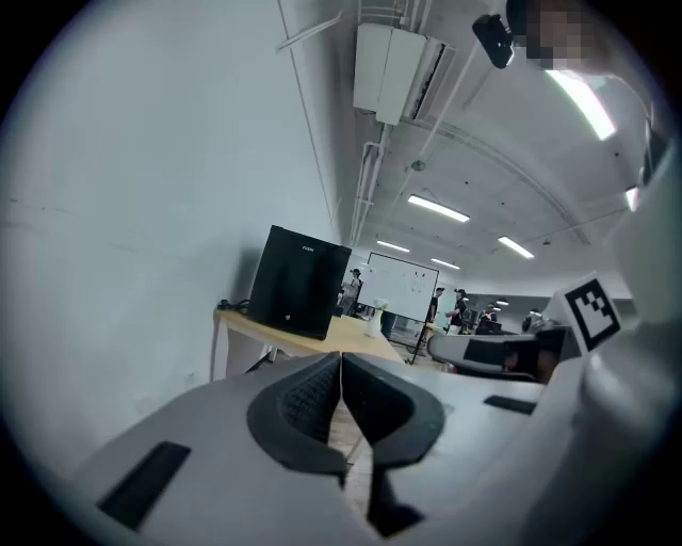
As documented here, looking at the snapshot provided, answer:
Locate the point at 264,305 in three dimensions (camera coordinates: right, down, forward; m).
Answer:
(-0.374, 0.160, 0.743)

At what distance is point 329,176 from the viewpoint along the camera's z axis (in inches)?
82.52

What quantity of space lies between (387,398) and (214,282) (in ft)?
2.92

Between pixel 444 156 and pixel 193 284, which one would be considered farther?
pixel 444 156

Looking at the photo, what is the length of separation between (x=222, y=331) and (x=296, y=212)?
1169mm

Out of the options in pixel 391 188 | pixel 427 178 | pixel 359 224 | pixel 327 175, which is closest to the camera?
pixel 327 175

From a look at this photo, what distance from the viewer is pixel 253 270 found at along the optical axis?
1.01m

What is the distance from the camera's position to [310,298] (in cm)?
77.6

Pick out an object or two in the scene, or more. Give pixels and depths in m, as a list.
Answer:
- fridge (298, 283): 0.768 m

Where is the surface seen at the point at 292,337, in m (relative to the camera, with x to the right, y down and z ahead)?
(-0.233, 0.312, 0.732)

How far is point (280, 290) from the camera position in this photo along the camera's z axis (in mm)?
756

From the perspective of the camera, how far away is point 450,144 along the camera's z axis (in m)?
1.93

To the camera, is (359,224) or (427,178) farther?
(359,224)

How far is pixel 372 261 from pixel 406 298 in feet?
2.87

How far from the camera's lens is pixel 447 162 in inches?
91.75

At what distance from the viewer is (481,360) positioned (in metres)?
0.09

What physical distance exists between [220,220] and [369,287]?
2.46 m

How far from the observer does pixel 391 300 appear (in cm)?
270.9
